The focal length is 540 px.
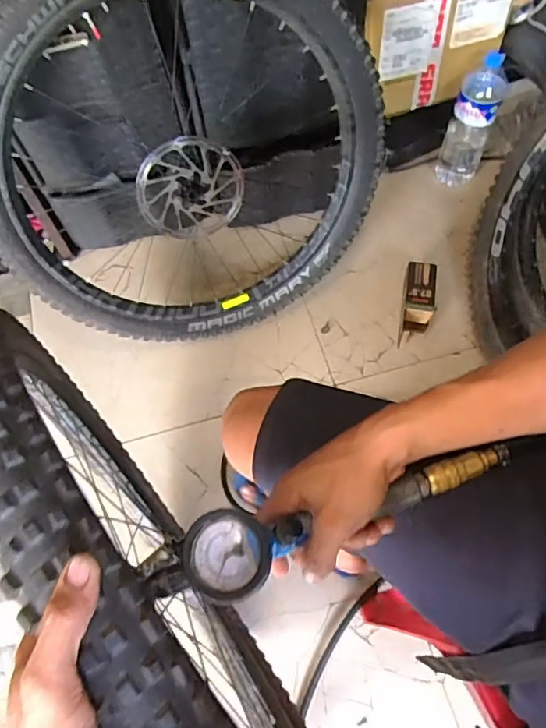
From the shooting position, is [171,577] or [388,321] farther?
[388,321]

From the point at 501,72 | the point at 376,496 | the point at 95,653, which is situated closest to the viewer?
the point at 95,653

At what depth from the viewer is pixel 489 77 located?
1078 mm

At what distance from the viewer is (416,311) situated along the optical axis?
3.558 feet

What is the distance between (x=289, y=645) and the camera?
88.8cm

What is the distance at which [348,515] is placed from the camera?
40.2cm

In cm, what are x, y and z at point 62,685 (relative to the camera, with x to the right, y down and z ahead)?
(-10.7, 16.2, 27.6)

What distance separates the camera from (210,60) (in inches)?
36.30

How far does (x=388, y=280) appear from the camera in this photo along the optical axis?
3.983ft

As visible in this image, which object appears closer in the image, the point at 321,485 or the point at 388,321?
the point at 321,485

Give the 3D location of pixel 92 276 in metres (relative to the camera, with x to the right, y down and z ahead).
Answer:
(-0.419, -0.205, 1.230)

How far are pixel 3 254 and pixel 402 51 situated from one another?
83.6 centimetres

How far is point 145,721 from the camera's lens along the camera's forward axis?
294mm

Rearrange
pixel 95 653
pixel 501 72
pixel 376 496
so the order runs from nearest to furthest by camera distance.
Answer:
pixel 95 653 → pixel 376 496 → pixel 501 72

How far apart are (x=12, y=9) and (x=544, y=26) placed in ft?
3.075

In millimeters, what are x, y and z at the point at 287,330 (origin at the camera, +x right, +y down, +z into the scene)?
(29, -71, 1142)

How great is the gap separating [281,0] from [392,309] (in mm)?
643

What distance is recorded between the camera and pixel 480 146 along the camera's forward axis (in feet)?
4.045

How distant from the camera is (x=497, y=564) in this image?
1.477ft

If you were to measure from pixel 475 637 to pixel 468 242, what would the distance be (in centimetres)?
93.5

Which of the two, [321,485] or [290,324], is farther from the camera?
[290,324]

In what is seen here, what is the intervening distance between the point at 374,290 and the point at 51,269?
67.1cm

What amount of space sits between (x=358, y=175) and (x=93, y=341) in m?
0.642
